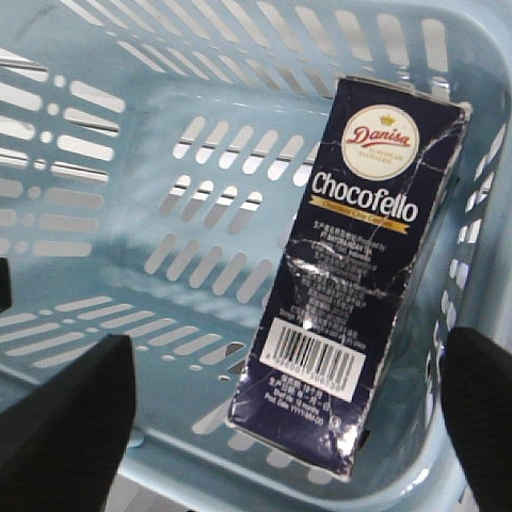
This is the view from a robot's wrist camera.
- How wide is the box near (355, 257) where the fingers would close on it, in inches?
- 1.6 inches
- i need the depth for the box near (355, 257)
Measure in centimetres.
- 16.6 centimetres
